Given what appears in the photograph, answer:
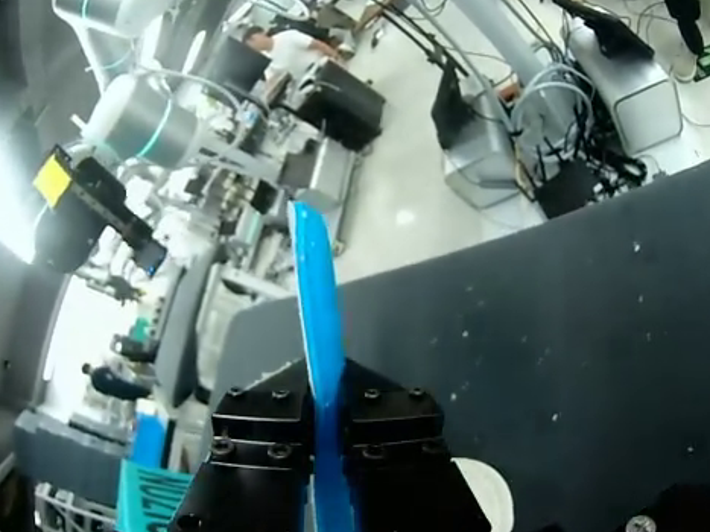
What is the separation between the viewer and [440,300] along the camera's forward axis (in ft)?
0.78

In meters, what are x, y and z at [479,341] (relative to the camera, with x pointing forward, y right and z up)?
(0.197, 0.082, -0.050)

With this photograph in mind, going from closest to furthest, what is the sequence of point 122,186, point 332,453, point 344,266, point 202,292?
1. point 332,453
2. point 122,186
3. point 202,292
4. point 344,266

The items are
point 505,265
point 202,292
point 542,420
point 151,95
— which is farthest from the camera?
point 202,292

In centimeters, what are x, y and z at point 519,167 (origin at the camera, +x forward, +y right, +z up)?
(80.9, 47.8, 27.2)

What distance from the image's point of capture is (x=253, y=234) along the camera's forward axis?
3070 millimetres

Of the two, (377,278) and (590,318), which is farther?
(377,278)

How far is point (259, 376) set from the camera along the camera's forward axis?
435 mm

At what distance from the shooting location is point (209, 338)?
1.16 metres

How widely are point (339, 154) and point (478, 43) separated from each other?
117.1 centimetres

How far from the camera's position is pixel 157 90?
0.34 meters

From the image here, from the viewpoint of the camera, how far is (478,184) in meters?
0.91

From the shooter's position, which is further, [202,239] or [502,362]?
[202,239]

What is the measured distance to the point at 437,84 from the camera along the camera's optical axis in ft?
5.57

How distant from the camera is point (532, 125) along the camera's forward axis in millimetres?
784

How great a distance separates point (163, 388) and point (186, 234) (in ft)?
10.69

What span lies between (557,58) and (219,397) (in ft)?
4.15

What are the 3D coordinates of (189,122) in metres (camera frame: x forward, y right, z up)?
(0.393, -0.241, 0.211)

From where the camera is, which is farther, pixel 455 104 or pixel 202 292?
pixel 202 292

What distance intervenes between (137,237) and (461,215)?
3.829 feet

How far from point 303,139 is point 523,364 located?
84.29 inches

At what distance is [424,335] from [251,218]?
309.2cm

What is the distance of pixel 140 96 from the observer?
0.31m
